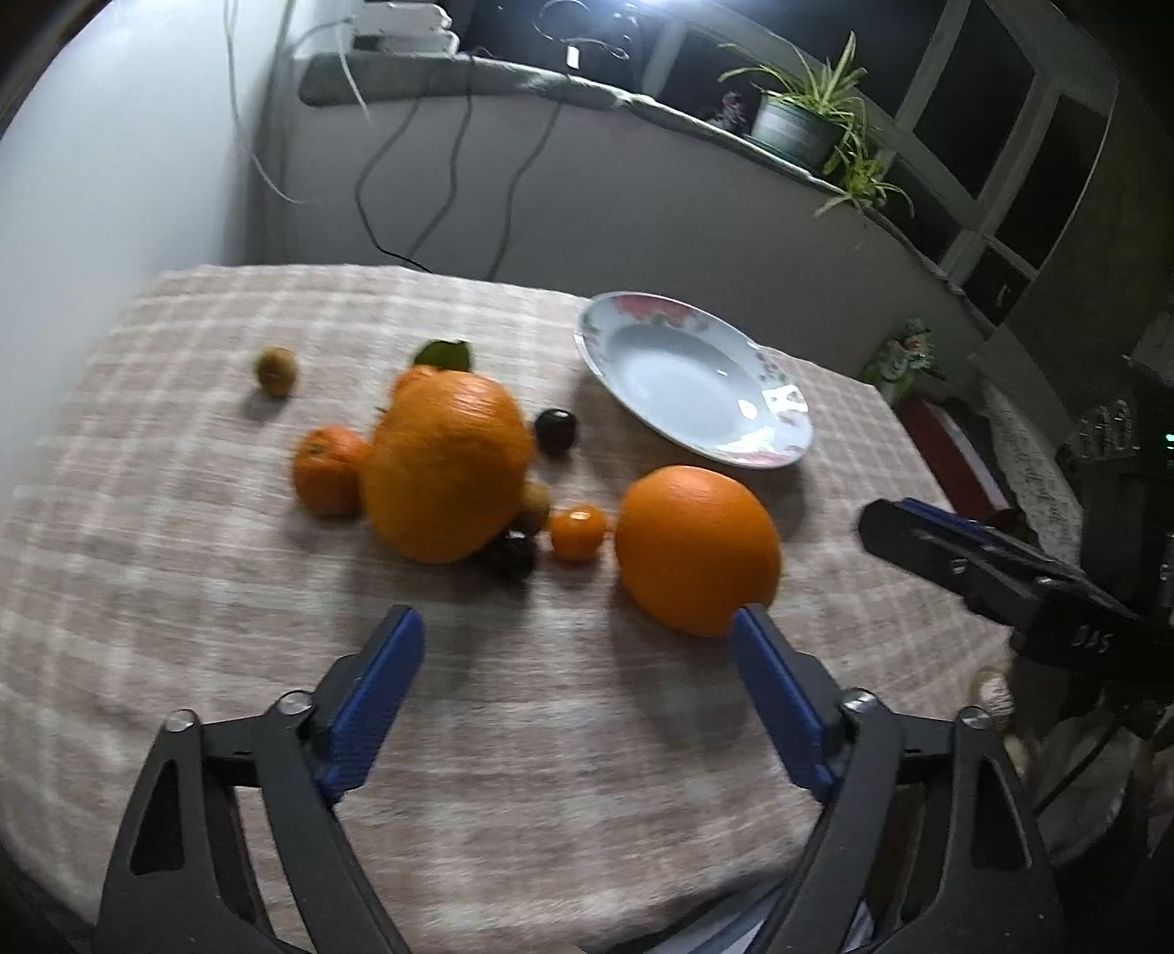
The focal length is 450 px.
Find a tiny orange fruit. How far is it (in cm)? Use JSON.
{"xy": [578, 533], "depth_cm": 19.2}
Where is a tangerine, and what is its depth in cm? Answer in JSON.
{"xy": [327, 470], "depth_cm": 16.3}
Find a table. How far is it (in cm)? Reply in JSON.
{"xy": [514, 734], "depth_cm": 14.5}
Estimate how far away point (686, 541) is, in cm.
16.3
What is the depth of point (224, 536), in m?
0.151
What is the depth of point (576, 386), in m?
0.285
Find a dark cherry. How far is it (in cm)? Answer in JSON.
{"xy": [556, 430], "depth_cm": 23.0}
